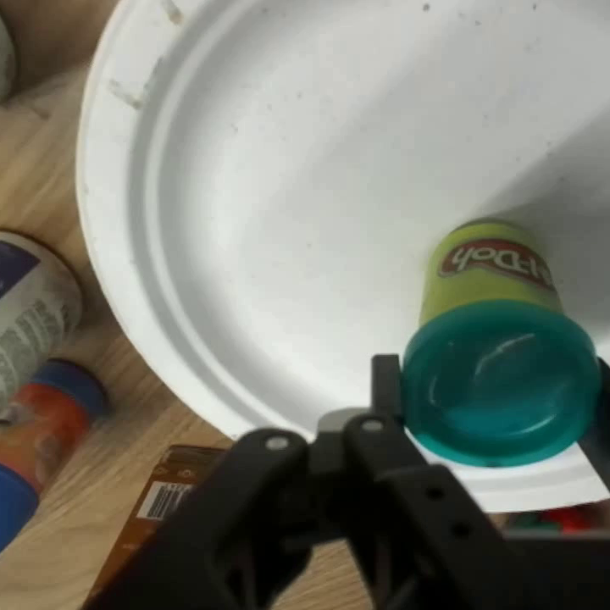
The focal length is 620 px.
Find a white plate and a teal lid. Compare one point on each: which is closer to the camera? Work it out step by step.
White plate: pixel (311, 128), depth ≈ 17.2 cm
Teal lid: pixel (499, 358), depth ≈ 14.3 cm
Comparison: 14.3 < 17.2
Closer: teal lid
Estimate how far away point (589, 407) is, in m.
0.147
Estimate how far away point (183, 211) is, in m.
0.184
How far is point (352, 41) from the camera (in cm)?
15.6
